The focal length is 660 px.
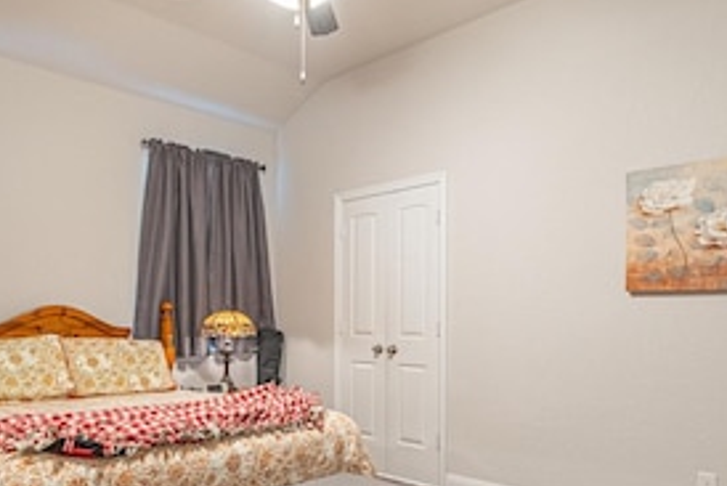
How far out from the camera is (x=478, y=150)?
413 centimetres

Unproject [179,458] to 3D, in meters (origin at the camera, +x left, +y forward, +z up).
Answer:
(0.66, 2.24, -0.78)

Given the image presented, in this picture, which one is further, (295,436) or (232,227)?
(232,227)

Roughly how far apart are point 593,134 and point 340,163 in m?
1.98

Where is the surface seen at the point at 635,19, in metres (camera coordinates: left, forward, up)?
(-1.37, 3.54, 1.09)

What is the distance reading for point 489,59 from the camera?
4.15 meters

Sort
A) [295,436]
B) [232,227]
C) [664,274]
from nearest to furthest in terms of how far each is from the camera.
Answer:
1. [295,436]
2. [664,274]
3. [232,227]

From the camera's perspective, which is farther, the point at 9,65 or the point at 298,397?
the point at 9,65

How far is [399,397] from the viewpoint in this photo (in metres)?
4.41

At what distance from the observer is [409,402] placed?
4337 millimetres

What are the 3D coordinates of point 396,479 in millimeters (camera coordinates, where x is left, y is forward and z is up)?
(-225, 4315, -1638)

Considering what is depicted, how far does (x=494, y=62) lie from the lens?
4.12 meters

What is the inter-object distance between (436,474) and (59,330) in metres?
2.57

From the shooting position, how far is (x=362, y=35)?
14.7 feet

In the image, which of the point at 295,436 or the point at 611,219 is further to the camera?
the point at 611,219

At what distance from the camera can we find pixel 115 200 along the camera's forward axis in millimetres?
4558

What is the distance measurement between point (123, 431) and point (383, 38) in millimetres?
3168

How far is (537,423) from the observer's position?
12.0 feet

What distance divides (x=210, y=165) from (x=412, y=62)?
167 cm

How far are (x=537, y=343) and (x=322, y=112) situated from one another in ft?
8.33

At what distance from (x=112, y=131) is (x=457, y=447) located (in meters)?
3.14

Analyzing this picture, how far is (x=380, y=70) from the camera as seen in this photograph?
482 centimetres

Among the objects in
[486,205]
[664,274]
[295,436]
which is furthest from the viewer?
[486,205]
